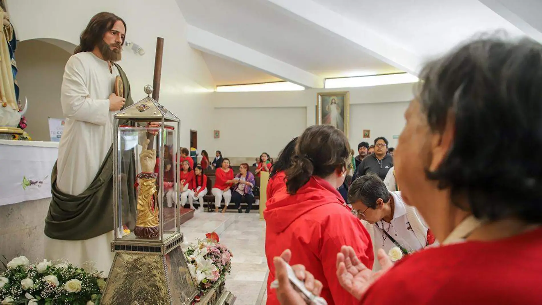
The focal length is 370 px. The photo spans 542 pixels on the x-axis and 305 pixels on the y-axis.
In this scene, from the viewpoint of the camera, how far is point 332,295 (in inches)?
53.1

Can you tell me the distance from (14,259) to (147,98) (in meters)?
1.33

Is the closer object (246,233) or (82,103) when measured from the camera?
(82,103)

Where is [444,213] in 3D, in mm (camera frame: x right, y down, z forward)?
(283, 100, 604)

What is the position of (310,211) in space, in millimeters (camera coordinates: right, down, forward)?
(152, 225, 1415)

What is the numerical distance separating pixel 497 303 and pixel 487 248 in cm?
7

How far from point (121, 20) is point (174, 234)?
1475 millimetres

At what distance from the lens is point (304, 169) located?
1.49 metres

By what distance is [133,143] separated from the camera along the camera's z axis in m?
2.20

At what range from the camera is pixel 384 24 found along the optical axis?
27.3ft

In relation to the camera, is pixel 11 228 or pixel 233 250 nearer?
pixel 11 228

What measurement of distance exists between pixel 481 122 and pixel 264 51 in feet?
36.0

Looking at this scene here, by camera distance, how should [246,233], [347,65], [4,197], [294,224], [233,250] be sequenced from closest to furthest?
[294,224], [4,197], [233,250], [246,233], [347,65]

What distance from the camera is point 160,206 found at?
2.13 meters

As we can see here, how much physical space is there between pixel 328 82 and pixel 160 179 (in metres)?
11.7

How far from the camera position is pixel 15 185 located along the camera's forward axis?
274 cm

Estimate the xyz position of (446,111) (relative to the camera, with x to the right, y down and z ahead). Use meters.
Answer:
(0.26, -0.06, 0.55)

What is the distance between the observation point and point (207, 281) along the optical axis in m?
2.52

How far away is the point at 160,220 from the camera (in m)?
2.12

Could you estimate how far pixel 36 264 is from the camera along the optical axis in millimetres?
2297

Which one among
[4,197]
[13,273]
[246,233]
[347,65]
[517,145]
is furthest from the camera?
[347,65]

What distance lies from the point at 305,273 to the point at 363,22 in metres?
8.48

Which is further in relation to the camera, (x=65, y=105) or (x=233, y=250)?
(x=233, y=250)
